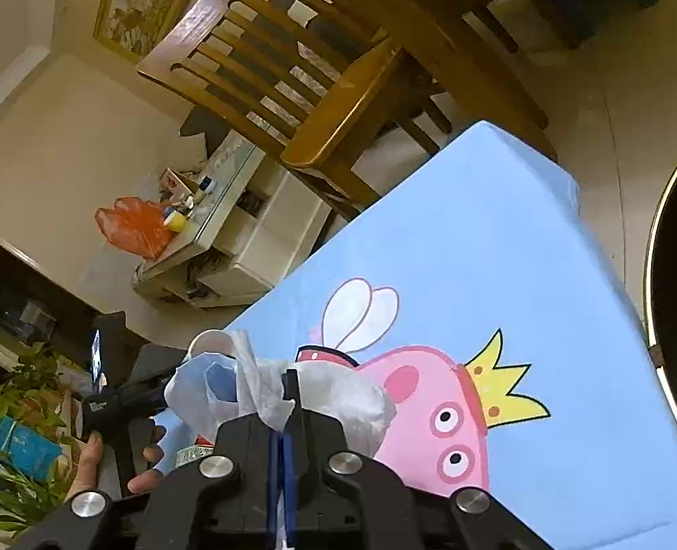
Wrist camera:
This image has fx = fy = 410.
1. Guess how far the spot at pixel (x=54, y=322) is from the lens.
113.3 inches
2. Can you tell how far the spot at pixel (x=430, y=525) is from the camera?
2.7 inches
3. Depth of the spot at pixel (x=295, y=192) from the viewer?
62.8 inches
4. State how much farther from the camera the spot at pixel (x=462, y=4) is than the spot at pixel (x=386, y=515).
28.1 inches
